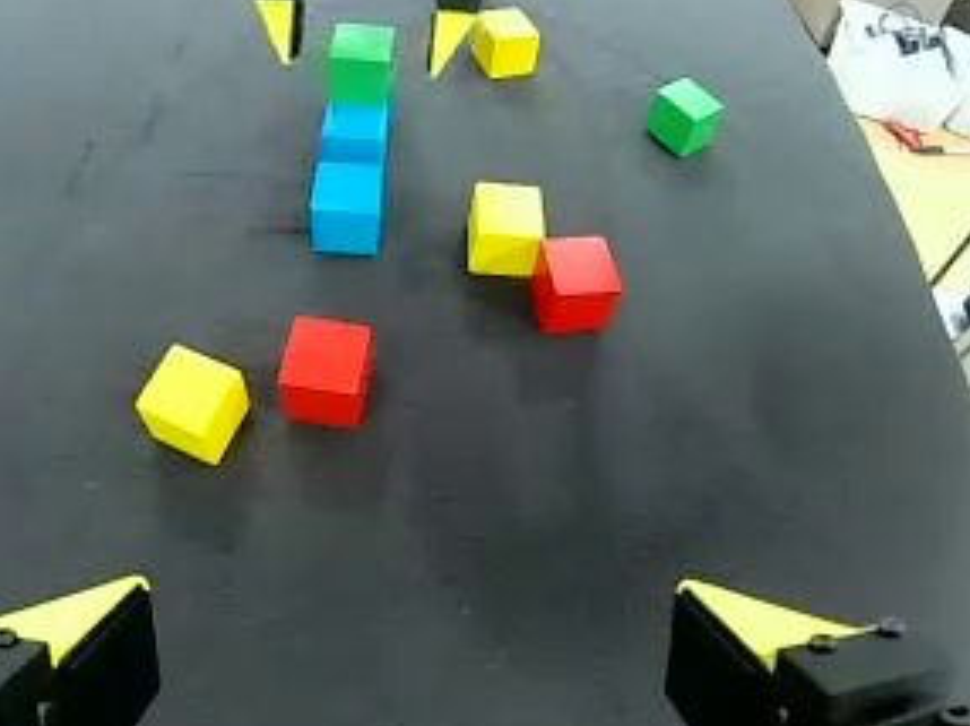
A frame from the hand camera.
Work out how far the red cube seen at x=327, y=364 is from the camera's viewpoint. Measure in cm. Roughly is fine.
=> 27 centimeters
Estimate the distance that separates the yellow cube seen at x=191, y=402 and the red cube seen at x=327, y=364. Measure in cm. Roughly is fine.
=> 5 centimeters
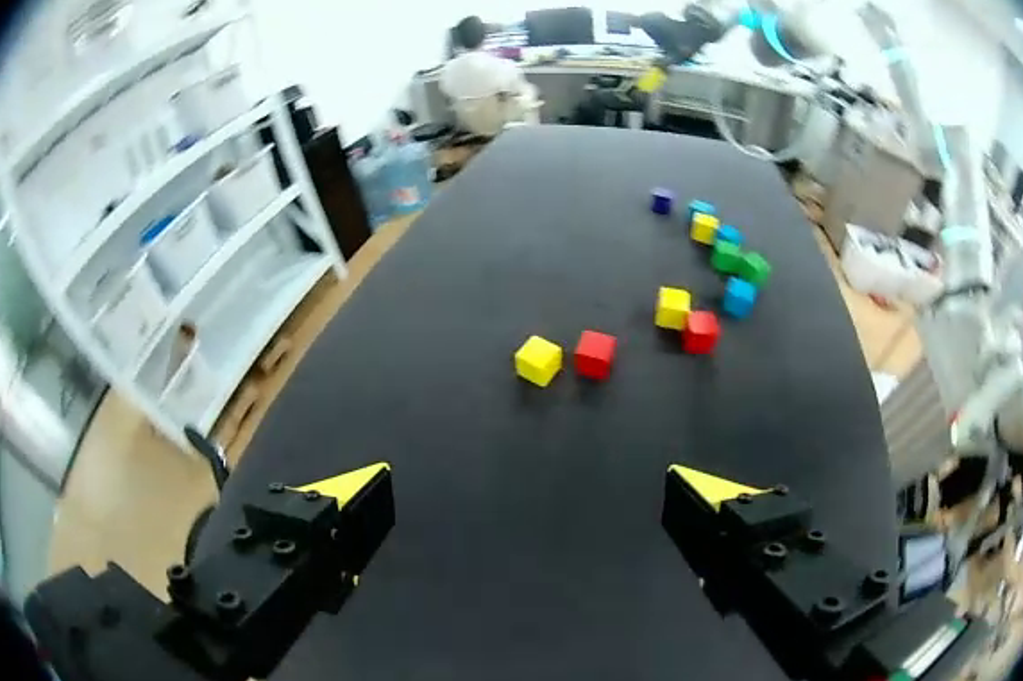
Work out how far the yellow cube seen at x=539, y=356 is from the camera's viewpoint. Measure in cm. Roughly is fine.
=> 34 centimeters
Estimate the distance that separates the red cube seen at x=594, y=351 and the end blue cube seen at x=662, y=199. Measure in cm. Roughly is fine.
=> 33 centimeters
